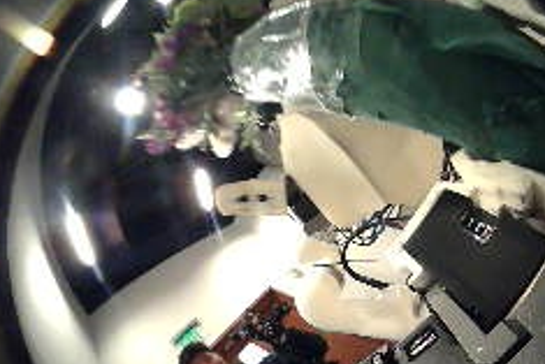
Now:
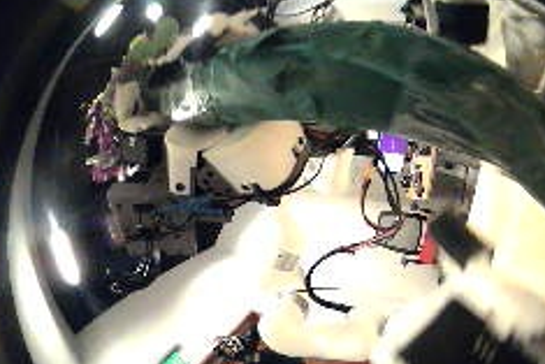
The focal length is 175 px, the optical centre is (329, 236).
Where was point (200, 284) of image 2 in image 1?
[221, 260]
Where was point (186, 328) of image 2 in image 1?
[206, 303]
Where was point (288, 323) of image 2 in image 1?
[326, 302]
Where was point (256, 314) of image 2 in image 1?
[274, 291]
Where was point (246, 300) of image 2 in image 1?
[266, 277]
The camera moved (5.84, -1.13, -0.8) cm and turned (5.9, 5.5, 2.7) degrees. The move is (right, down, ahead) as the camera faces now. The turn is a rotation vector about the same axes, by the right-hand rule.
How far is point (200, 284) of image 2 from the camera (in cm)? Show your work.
Match in image 1: (221, 260)
Lens distortion: too large to triangulate
Estimated depth ≈ 190.2 cm
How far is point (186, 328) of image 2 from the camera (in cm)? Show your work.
Match in image 1: (206, 303)
Lens distortion: too large to triangulate
Estimated depth ≈ 126.7 cm
